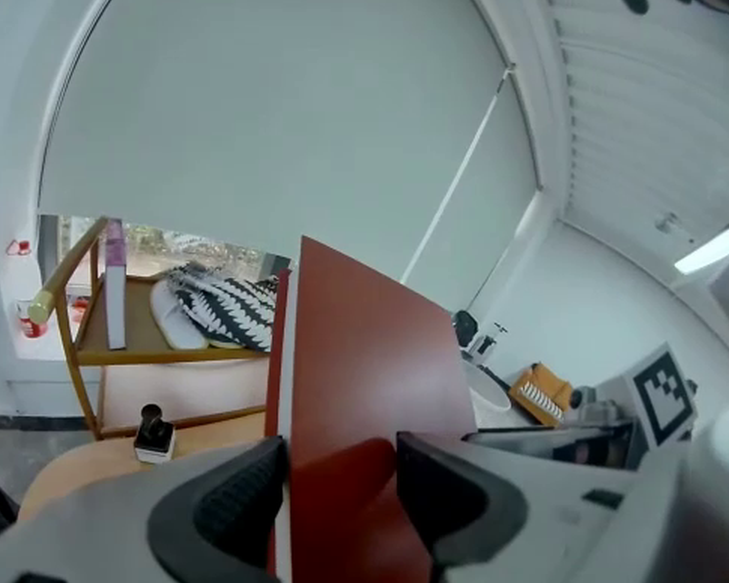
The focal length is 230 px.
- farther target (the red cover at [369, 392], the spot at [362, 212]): the spot at [362, 212]
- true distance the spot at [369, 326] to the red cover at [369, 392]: 0.039 m
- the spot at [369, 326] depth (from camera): 0.134 m
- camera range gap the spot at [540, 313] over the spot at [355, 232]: 1.922 m
